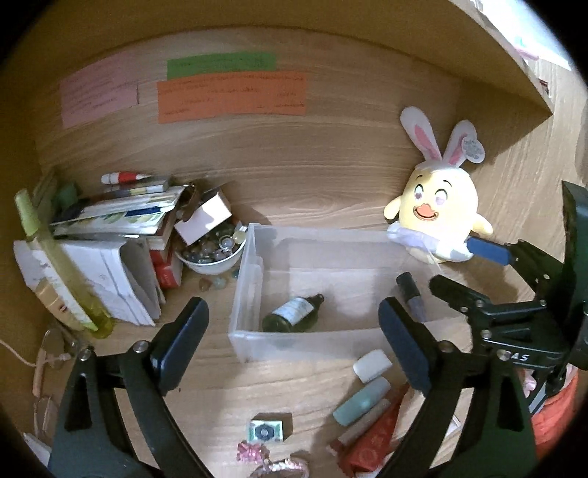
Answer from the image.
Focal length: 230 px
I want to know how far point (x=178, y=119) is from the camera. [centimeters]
approximately 24.5 centimeters
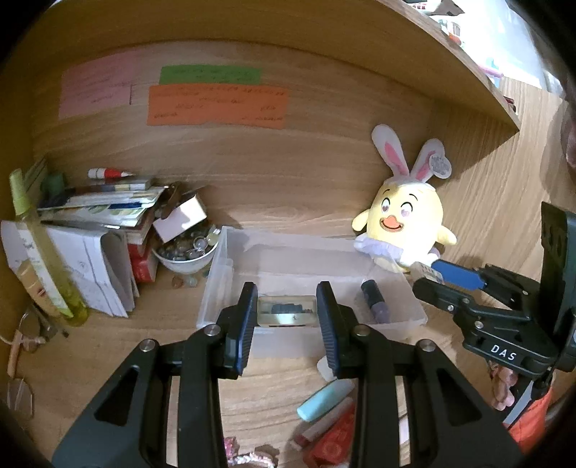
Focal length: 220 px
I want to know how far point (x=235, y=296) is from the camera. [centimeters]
approximately 29.8 centimeters
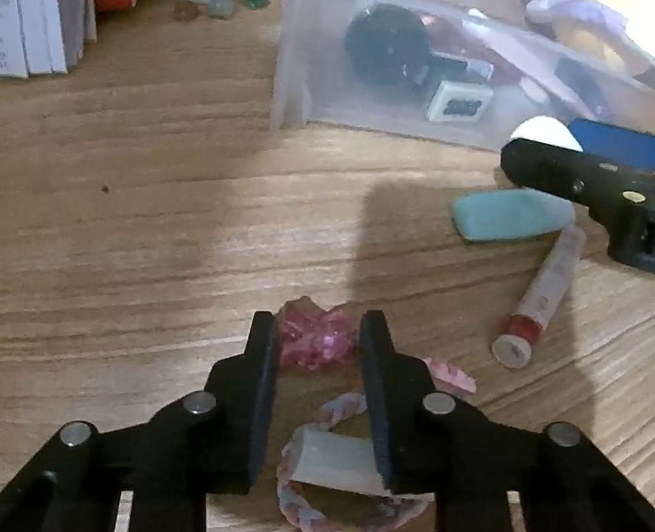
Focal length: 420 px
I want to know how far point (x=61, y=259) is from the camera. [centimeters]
approximately 13.1 centimeters
